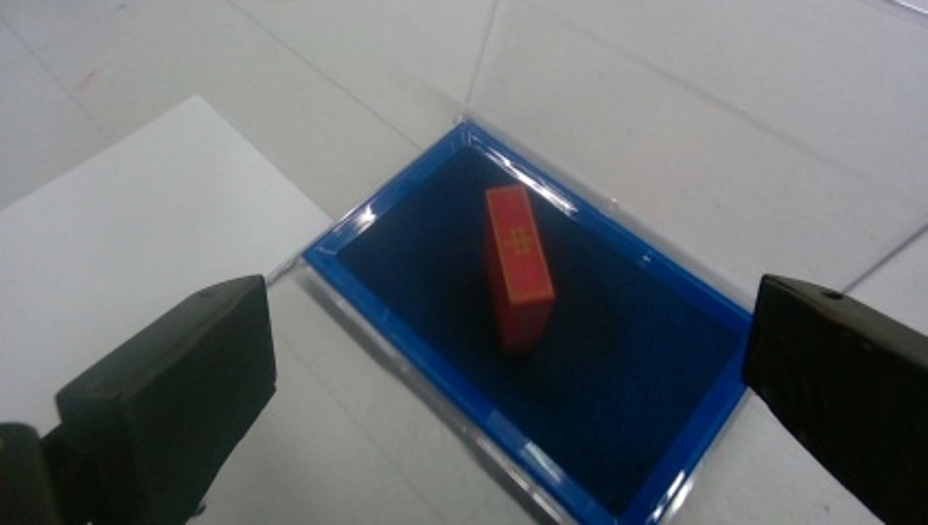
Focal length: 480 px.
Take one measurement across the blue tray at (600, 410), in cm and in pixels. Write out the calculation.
Real size ≈ 13.1 cm
Edges: (360, 208), (706, 446)
Size in the image = √((706 − 360)² + (446 − 208)²) = 420 px
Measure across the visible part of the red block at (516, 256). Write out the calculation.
Real size ≈ 4.4 cm
Edges: (504, 187), (532, 344)
Size in the image = √((532 − 504)² + (344 − 187)²) = 159 px
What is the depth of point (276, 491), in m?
0.141
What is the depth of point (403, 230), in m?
0.165
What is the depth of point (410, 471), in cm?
14.3
